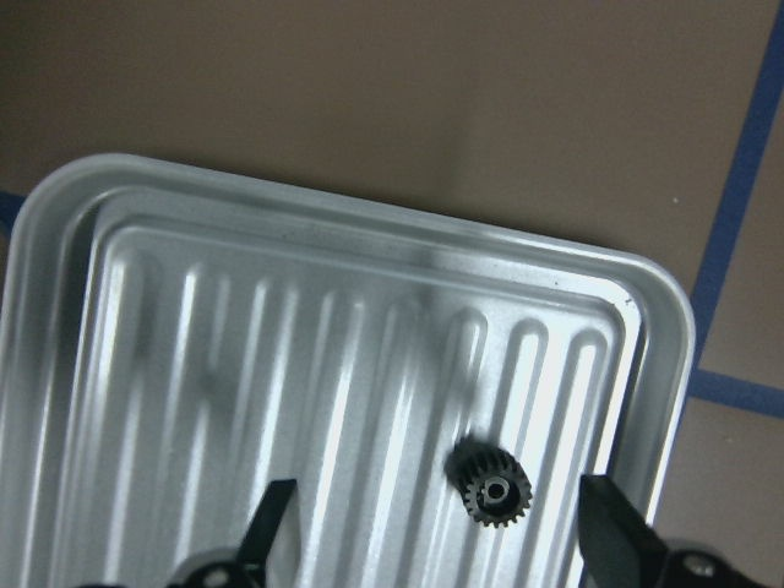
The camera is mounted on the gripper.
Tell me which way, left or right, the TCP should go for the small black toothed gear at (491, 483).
right
